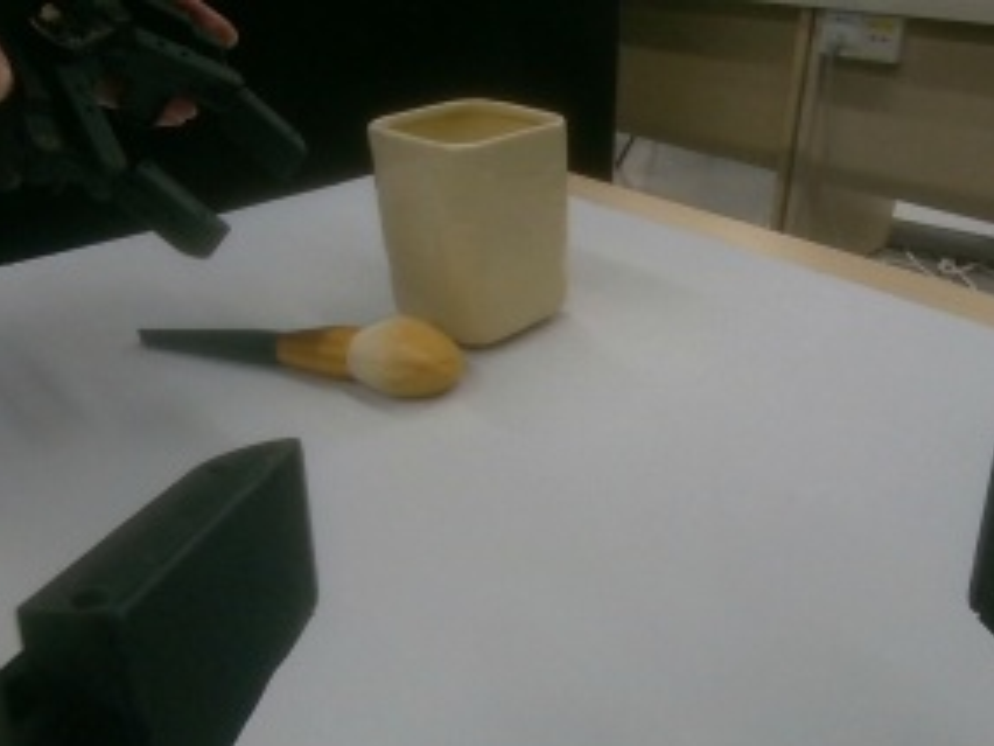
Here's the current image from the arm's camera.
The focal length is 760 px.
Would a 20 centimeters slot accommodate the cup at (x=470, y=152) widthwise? Yes.
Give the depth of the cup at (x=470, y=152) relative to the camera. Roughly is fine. ~35 centimeters.
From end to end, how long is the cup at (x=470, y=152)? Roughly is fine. ~14 centimeters.
